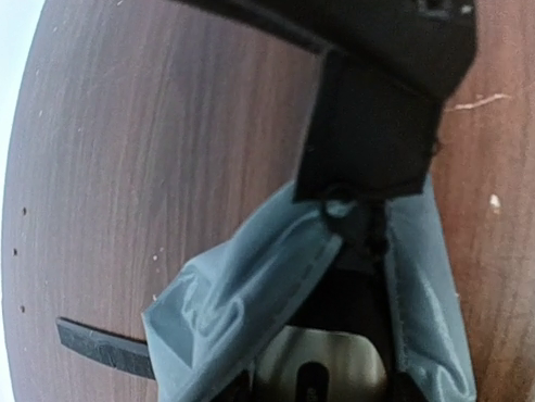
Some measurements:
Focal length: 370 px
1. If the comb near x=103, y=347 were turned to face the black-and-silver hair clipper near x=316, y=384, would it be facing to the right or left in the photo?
right
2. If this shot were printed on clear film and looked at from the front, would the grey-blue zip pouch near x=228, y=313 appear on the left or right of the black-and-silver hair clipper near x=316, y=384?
left
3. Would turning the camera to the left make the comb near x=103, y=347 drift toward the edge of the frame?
no
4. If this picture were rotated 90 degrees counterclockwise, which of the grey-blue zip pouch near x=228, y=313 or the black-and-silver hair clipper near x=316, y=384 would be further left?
the grey-blue zip pouch
